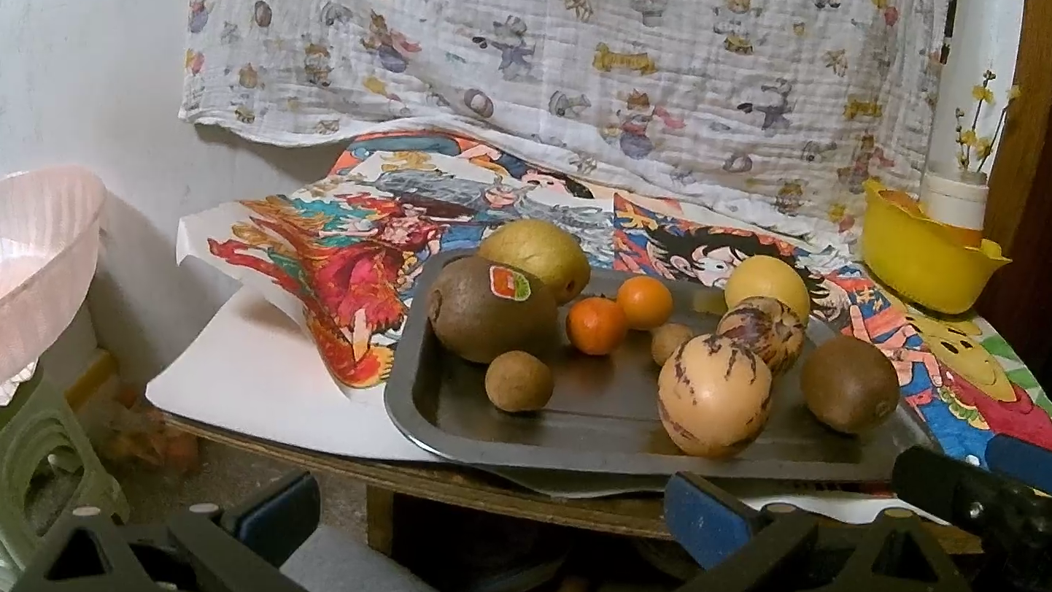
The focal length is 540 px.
**Tell me how wide the small brown fruit at [517, 383] is. I need it in mm. No need to be exact.**
around 30mm

**How much is the distance from the yellow-green fruit at [538, 247] to the dark metal tray at [598, 423]? I need it in mm. No need to be exact.**
around 106mm

**What's the z-distance of the dark metal tray from the camera? I need it in mm. No need to be exact.**
around 244mm

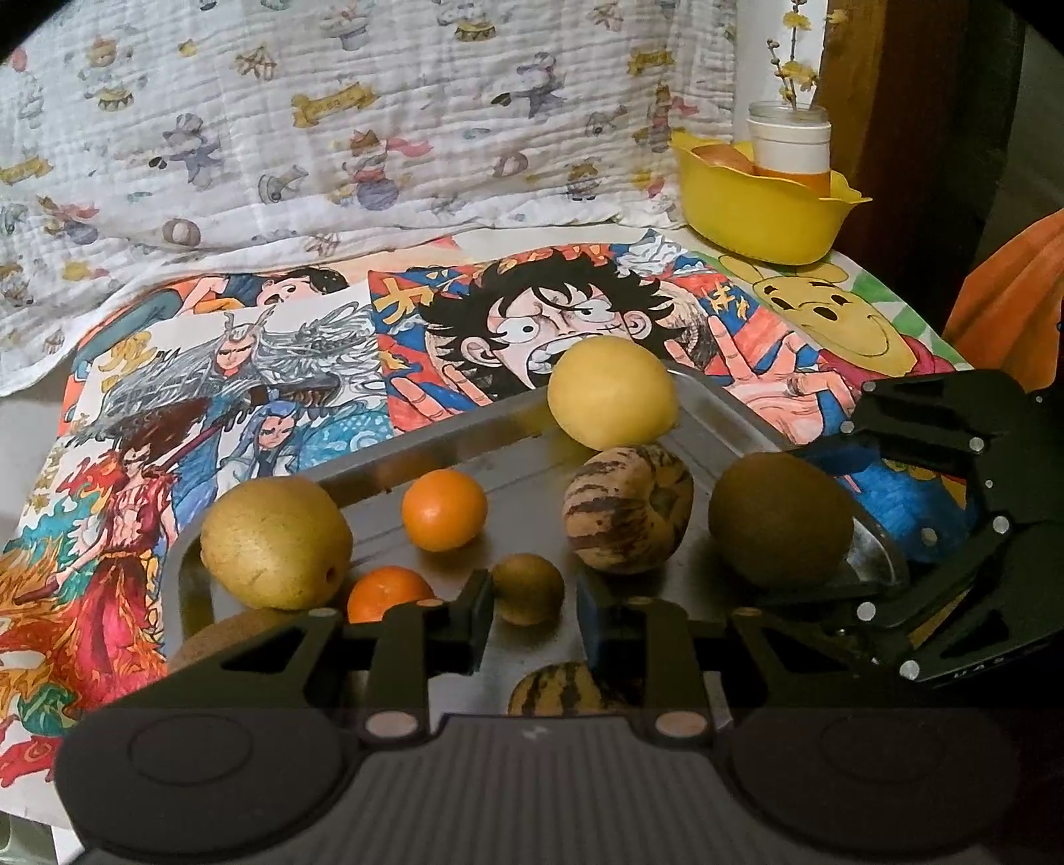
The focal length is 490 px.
**Tell me how wide the striped melon at [626, 512] is. I need it in mm. No need to be exact.**
around 50mm

**How much is the distance from the yellow bowl at [773, 220] to the striped melon at [626, 512]? I need it in mm. No need to be exact.**
around 367mm

**What's the z-distance of the yellow bowl from the camera? I need it in mm. No need to be exact.**
around 376mm

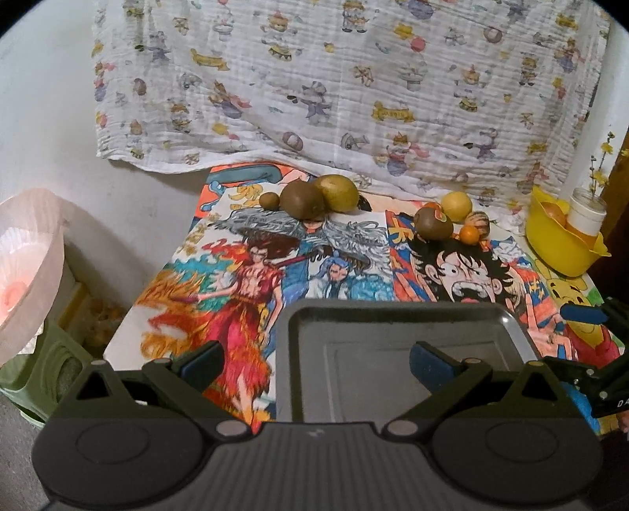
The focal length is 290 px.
**Tell me how wide the kiwi at [302, 199] is. I need it in mm. No need to be exact.**
around 62mm

**How much is the distance from the yellow bowl at [558, 247] to the kiwi at [302, 199]? I need it in mm. No need to be exact.**
around 468mm

**What's the z-distance of the kiwi at [302, 199] from the camera? I need it in mm. No need to be exact.**
around 384mm

